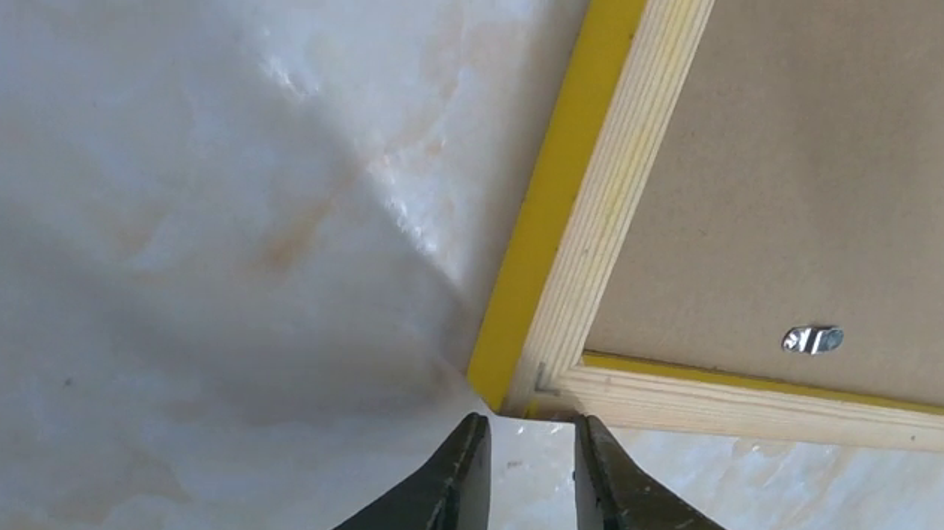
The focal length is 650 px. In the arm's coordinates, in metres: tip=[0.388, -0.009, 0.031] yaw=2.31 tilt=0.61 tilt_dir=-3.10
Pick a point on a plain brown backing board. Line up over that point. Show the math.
Plain brown backing board: pixel (901, 185)
Going straight down, the gripper lands at: (532, 430)
Error right in the image: about 0.118 m
Error up in the image: about 0.047 m
Image right, in the arm's axes = (cos(yaw), sin(yaw)) = (cos(2.31), sin(2.31)) = (-0.674, 0.739)
Image up, in the arm's axes = (-sin(yaw), cos(yaw)) = (-0.739, -0.674)
Move = error right * image right + error up * image up = 0.118 * (-0.674, 0.739) + 0.047 * (-0.739, -0.674) = (-0.114, 0.056) m
Goal = tip + move = (0.388, -0.009) + (-0.114, 0.056) = (0.274, 0.047) m
Distance to move = sqrt((-0.114)^2 + 0.056^2) = 0.127 m
Lined up already (within 0.02 m)? 0.127 >= 0.02, so no
